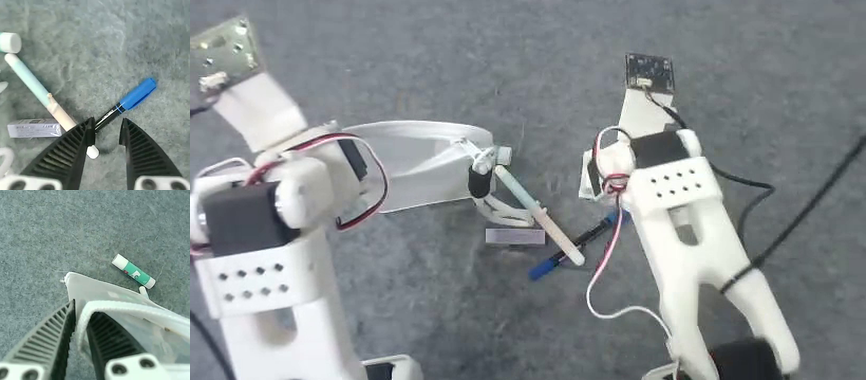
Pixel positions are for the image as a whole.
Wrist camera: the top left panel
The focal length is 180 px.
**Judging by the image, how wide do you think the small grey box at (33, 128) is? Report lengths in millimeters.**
21

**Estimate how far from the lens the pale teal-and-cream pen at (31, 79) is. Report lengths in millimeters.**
191

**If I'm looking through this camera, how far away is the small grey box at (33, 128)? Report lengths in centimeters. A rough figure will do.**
19

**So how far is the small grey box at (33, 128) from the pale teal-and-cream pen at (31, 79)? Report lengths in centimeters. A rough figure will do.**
5

